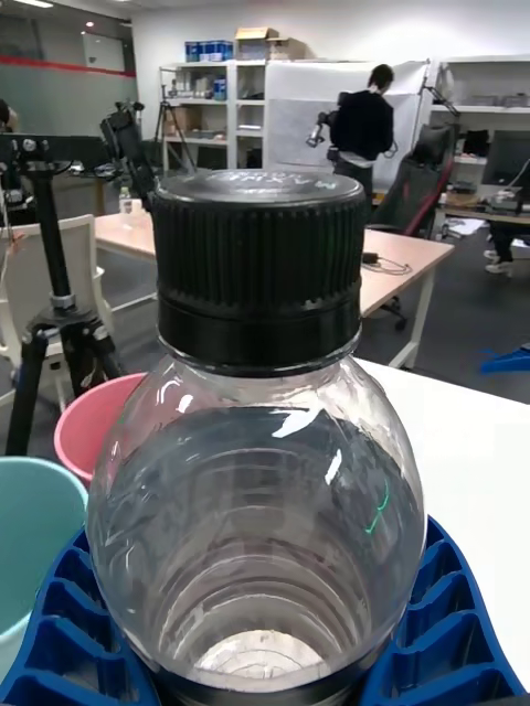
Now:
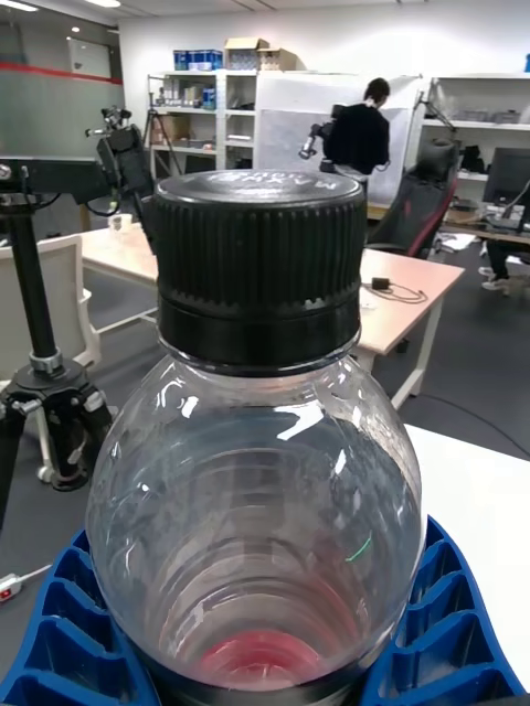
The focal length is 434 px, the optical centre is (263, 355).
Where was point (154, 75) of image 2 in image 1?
[166, 67]
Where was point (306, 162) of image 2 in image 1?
[313, 150]
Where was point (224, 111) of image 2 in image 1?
[235, 102]
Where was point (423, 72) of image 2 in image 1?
[430, 57]
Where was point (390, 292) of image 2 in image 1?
[378, 266]
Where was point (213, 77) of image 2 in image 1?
[224, 68]
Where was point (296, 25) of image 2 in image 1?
[305, 14]
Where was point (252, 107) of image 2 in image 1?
[262, 97]
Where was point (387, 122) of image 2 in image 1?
[391, 109]
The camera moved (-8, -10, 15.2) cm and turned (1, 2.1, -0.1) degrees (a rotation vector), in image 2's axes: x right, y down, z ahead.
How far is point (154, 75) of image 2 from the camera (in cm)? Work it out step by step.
Match in image 1: (166, 67)
Lens distortion: small
Corrected for the turn = (166, 67) rotated by (-1, -2.1, 0.1) degrees = (151, 75)
Disparity in x = 151 - 154 = -3 px, too small to triangulate
Estimated depth ≈ 662.8 cm
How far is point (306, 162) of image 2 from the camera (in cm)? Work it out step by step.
Match in image 1: (313, 150)
Lens distortion: small
Corrected for the turn = (313, 150) rotated by (-1, -2.1, 0.1) degrees = (297, 160)
Disparity in x = 297 - 306 = -9 px, too small to triangulate
Estimated depth ≈ 563.4 cm
